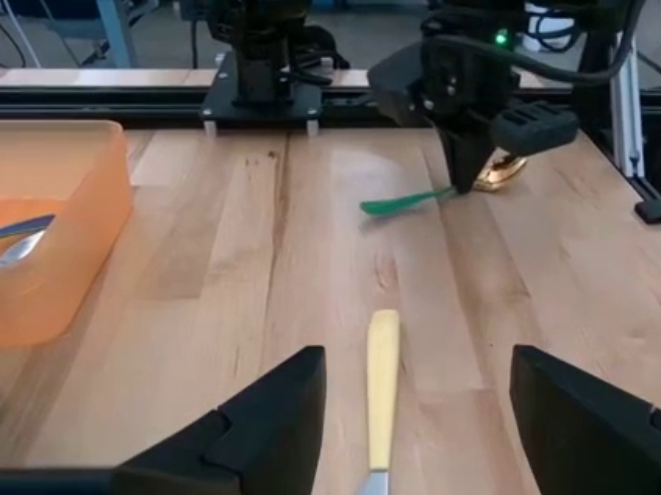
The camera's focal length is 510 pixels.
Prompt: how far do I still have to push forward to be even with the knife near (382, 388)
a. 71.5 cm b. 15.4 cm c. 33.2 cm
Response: b.

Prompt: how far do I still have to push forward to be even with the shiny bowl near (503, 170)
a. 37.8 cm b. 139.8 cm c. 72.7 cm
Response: a.

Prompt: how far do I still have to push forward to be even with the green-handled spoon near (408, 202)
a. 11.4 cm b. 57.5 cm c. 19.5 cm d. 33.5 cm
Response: d.

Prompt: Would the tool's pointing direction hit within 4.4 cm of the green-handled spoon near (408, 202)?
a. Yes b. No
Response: a.

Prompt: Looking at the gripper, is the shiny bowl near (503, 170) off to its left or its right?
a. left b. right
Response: b.

